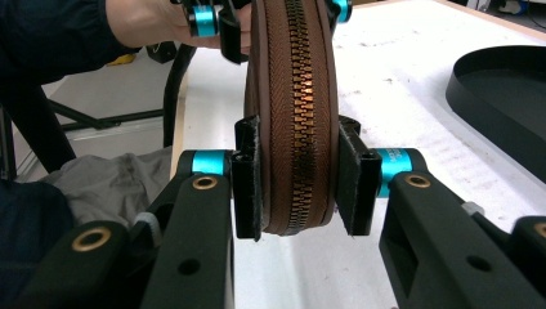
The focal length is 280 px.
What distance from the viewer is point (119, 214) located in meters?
0.337

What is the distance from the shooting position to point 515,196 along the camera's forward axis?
207 millimetres

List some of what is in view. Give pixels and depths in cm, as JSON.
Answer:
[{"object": "brown zip pouch", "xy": [291, 116], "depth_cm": 9.6}]

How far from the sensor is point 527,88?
1.008 feet

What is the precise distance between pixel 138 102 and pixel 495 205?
1.883 m

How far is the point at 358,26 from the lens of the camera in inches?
19.73

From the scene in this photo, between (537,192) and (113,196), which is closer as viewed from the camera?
(537,192)

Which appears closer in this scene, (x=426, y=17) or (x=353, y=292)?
(x=353, y=292)

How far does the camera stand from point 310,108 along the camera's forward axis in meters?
0.097

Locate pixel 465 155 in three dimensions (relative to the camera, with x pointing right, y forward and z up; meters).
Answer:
(0.168, 0.243, -0.001)

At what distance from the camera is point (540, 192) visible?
0.208 m

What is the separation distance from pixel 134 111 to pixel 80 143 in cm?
33.7

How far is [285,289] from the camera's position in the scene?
174 millimetres

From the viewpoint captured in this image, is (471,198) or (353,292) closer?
(353,292)

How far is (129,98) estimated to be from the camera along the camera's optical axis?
1804 millimetres

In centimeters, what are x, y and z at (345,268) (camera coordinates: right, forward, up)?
(4.7, 18.0, -7.4)

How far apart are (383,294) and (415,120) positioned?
0.613 ft

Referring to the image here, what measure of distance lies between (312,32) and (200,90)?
306 mm
